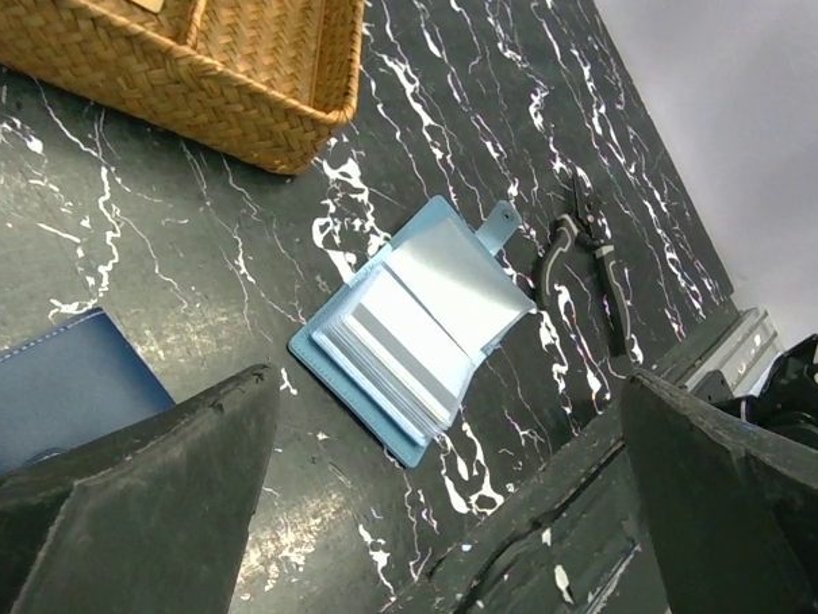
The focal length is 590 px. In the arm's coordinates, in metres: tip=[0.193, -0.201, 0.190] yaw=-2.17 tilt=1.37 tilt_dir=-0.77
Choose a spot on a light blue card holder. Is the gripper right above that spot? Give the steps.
Light blue card holder: pixel (437, 214)
Where the gripper would land: (208, 467)
Gap right in the picture ≈ 0.116 m
Gap up in the picture ≈ 0.179 m
Picture right, in the arm's axes = (cos(yaw), sin(yaw)) = (cos(-2.17), sin(-2.17)) = (-0.564, -0.826)
Picture up, in the arm's axes = (-sin(yaw), cos(yaw)) = (0.826, -0.564)
Move = gap right · picture right + gap up · picture up = 0.116 · (-0.564, -0.826) + 0.179 · (0.826, -0.564) = (0.082, -0.197) m
Target = tip + move = (0.193, -0.201) + (0.082, -0.197) = (0.275, -0.398) m
Distance to move = √(0.082² + (-0.197)²) = 0.213 m
Lined up (within 0.02 m)? 0.213 ≥ 0.02, so no
